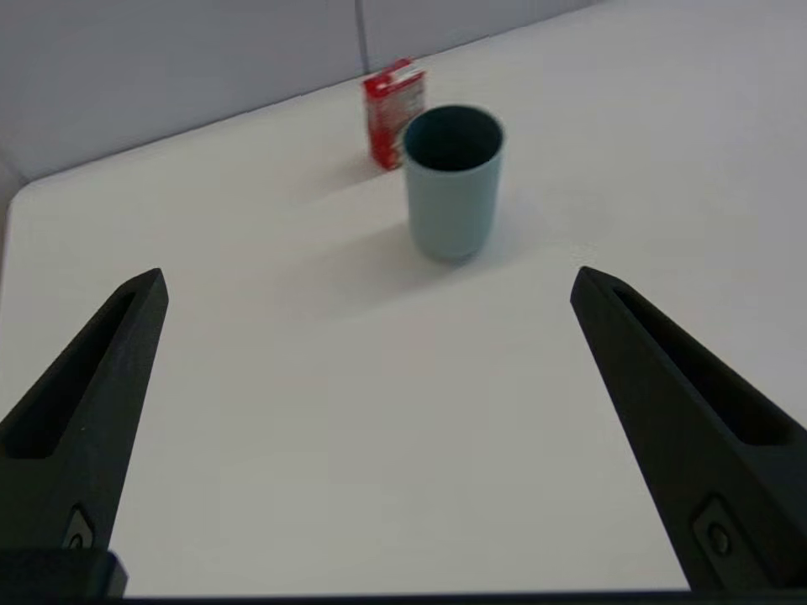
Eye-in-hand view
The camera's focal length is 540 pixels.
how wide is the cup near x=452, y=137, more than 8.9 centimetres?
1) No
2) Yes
1
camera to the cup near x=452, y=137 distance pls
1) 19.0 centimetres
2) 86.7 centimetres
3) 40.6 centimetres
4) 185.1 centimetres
3
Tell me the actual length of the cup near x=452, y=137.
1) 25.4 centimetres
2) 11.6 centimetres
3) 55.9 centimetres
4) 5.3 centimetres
2
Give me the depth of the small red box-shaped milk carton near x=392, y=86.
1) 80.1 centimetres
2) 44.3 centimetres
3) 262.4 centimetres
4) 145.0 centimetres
2
